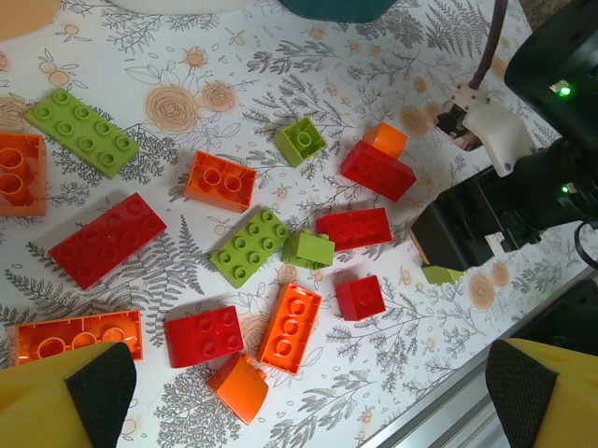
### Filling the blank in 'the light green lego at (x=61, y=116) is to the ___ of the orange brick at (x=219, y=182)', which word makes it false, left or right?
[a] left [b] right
b

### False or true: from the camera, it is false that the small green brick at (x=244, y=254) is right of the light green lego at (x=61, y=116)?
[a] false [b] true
a

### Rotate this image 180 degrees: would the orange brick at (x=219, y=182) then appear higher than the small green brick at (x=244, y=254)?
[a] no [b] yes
a

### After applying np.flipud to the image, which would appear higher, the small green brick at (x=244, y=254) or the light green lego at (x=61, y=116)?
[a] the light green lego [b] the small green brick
b

